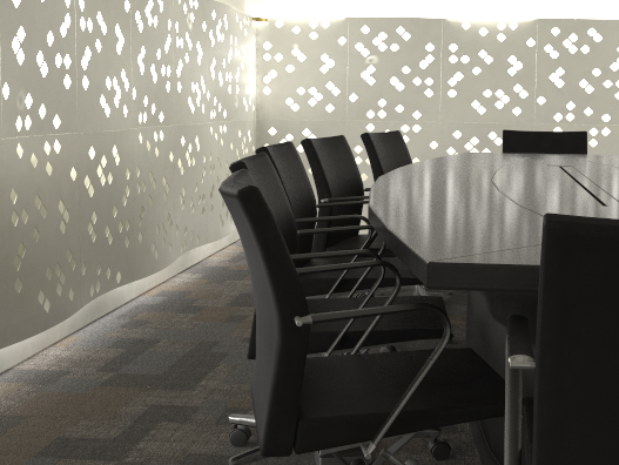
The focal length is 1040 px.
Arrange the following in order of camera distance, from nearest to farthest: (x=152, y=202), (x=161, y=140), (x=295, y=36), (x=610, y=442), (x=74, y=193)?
(x=610, y=442), (x=74, y=193), (x=152, y=202), (x=161, y=140), (x=295, y=36)

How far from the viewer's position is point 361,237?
3897 millimetres

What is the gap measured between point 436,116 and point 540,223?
4.62 m

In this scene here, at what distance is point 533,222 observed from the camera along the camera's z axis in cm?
204

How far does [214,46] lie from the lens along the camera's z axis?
5.69 m

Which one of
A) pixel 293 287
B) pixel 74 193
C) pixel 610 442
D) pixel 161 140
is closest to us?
pixel 610 442

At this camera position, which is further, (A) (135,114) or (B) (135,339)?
(A) (135,114)

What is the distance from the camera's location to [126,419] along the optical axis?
9.66 ft

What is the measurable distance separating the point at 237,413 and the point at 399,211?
1.03 metres

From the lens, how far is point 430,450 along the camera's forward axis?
2.59 meters

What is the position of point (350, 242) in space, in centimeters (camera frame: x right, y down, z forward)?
(15, 4, 377)

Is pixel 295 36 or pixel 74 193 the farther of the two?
pixel 295 36

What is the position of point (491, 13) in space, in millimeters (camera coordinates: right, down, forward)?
(1162, -1399, 6573)

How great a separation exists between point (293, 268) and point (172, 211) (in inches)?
134

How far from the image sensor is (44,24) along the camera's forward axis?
354 cm

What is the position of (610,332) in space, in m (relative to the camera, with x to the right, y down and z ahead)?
(0.38, 0.13, 1.31)

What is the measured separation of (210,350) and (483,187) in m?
1.32

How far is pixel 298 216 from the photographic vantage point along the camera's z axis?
324 centimetres

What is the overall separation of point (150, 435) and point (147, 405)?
27cm

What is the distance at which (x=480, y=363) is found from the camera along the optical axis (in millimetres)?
2008

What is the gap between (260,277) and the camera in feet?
5.77

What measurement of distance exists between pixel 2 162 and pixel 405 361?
1750 mm

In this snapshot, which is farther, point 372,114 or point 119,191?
point 372,114
